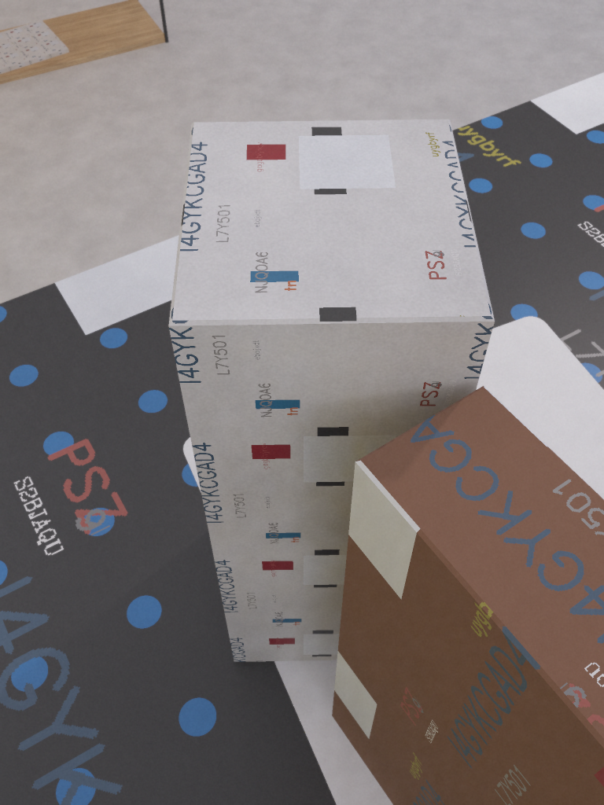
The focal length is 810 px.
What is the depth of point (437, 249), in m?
0.18
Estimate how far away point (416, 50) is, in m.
2.02
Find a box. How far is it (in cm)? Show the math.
Pixel: (314, 344)
Endpoints: (182, 392), (476, 388)
Apparent size = √((476 − 182)² + (392 − 388)²) = 294 px
Real size ≈ 6.7 cm
Distance from the camera = focal length × real size ÷ apparent size = 810 × 6.7 ÷ 294 = 18.5 cm
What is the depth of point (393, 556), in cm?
17.6
